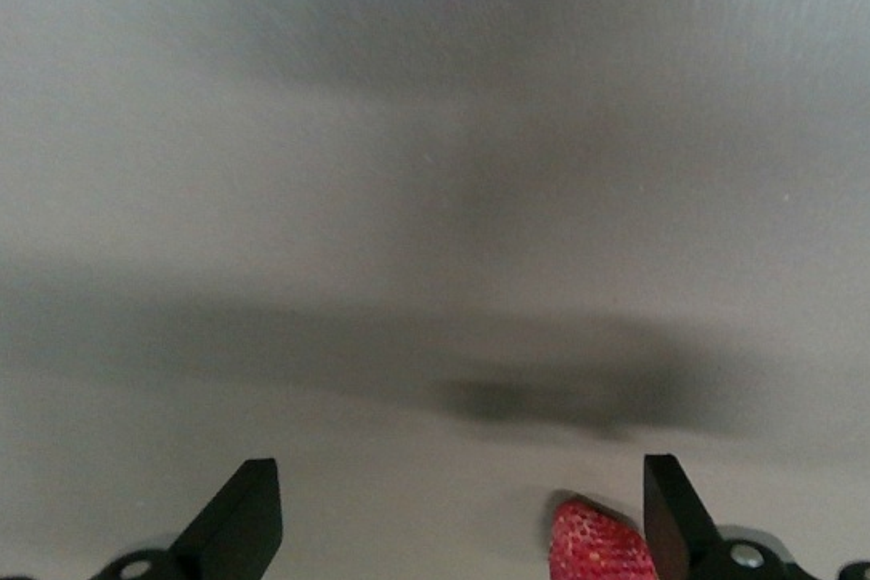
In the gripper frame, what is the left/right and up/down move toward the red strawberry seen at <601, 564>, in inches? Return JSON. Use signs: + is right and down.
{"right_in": 1.6, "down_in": 1.5}
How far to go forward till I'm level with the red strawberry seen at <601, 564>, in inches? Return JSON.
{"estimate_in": 0.5}
